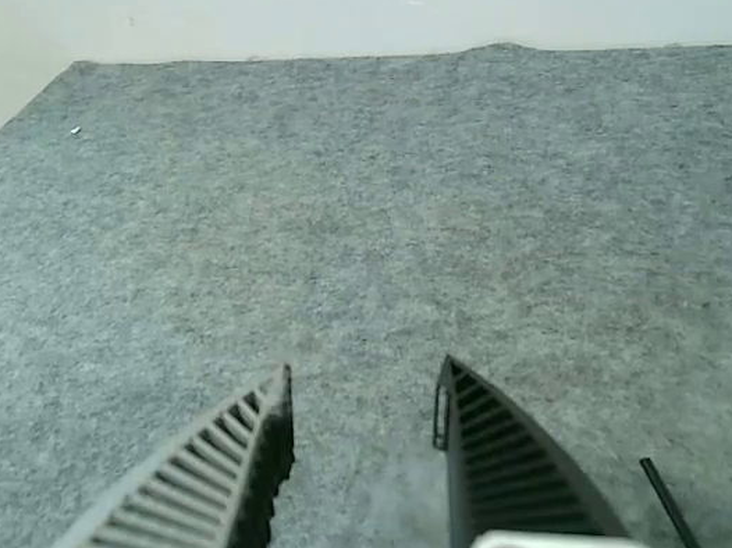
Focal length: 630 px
Query: Work out whether the point at column 660, row 25 or the point at column 311, row 221 is the more distant one.
(1) the point at column 311, row 221
(2) the point at column 660, row 25
Result: (2) the point at column 660, row 25
Query: Depth order question: does the point at column 283, row 289 come after the point at column 128, row 60 going away from the camera?
(1) Yes
(2) No
Result: (2) No
Query: Tell which is farther away: the point at column 400, row 199 or the point at column 139, row 424.
(1) the point at column 139, row 424
(2) the point at column 400, row 199
Result: (2) the point at column 400, row 199
Query: Report the point-to-point distance between the point at column 311, row 221 and the point at column 139, row 424.
(1) 6.5 cm
(2) 13.5 cm
(3) 28.1 cm
Result: (2) 13.5 cm
Query: What's the depth to the point at column 258, row 206?
(1) 35.5 cm
(2) 126.1 cm
(3) 82.6 cm
(4) 54.2 cm
Result: (1) 35.5 cm
Query: What distance separates the point at column 283, row 289 from the point at column 258, row 206?
(1) 7.3 cm
(2) 4.7 cm
Result: (1) 7.3 cm
